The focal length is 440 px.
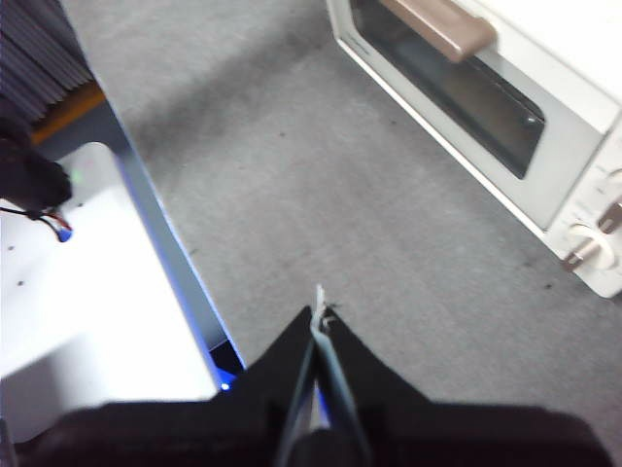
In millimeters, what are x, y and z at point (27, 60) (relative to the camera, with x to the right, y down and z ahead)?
(-924, -544, 1391)

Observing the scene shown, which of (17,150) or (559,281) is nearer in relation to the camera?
(559,281)

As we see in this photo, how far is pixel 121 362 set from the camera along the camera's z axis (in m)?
0.416

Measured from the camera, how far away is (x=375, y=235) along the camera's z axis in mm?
412

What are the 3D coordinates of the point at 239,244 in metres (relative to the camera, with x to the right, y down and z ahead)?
(-0.079, 0.013, 0.437)

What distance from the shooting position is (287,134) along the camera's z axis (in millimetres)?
476

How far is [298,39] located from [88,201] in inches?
12.09

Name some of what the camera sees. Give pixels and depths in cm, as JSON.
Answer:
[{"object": "oven", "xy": [505, 108], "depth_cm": 28.2}]

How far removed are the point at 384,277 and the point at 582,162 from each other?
190 mm

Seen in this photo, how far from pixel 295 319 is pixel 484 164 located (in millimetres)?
288

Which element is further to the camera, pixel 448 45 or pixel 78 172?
pixel 78 172

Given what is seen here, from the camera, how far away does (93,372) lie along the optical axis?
41.9cm

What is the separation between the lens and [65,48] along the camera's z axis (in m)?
1.431

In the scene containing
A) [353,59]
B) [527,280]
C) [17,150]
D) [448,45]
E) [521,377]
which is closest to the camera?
[448,45]

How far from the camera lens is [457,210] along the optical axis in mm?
406

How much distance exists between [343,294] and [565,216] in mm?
188

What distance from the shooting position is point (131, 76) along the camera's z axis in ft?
1.823

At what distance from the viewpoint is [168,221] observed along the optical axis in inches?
18.26
